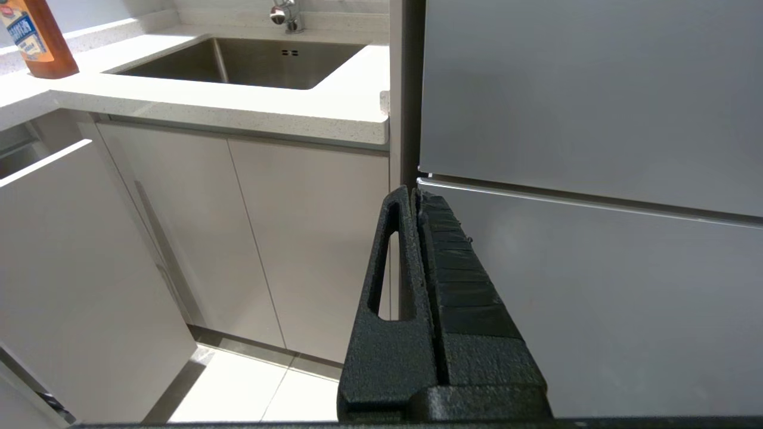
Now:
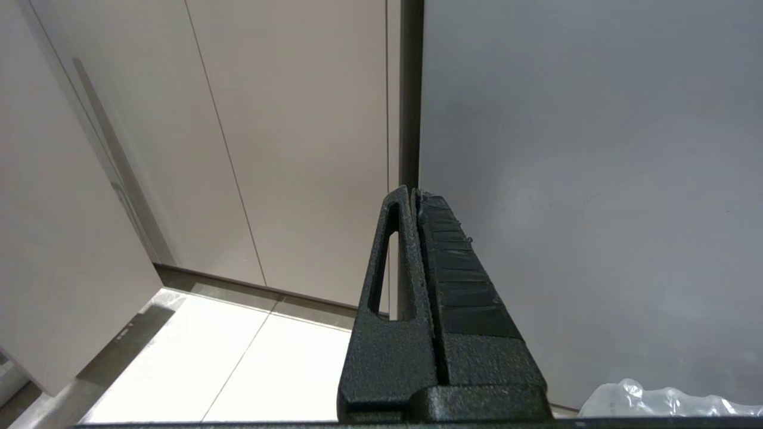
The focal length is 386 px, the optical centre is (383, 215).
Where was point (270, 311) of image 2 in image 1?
[288, 366]
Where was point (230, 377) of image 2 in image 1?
hidden
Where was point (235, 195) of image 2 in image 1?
[262, 282]
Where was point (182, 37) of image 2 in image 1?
[225, 177]
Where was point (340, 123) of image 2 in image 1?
[350, 243]
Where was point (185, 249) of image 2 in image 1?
[213, 312]
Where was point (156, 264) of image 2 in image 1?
[189, 325]
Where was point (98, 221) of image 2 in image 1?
[150, 306]
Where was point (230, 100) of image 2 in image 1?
[262, 220]
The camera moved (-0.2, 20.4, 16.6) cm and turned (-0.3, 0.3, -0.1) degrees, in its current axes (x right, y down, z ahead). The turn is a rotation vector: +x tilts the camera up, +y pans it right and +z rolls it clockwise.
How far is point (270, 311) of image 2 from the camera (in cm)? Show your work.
In image 1: (288, 366)
Lens distortion: small
Without the rotation = (288, 366) rotated by (0.3, -0.3, 0.1) degrees = (286, 364)
Parallax in y = 364 - 311 = 53 px
Pixels from centre = 364 - 215 = 149 px
Depth = (focal length × move down - pixels from centre × move ahead) / parallax = (386 × 20.4 - 149 × 16.6) / 53 = (7874.4 - 2473.4) / 53 = 5401 / 53 = 101.9 cm
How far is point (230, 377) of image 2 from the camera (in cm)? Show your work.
In image 1: hidden, so can't triangulate
Estimated depth ≈ 87.5 cm
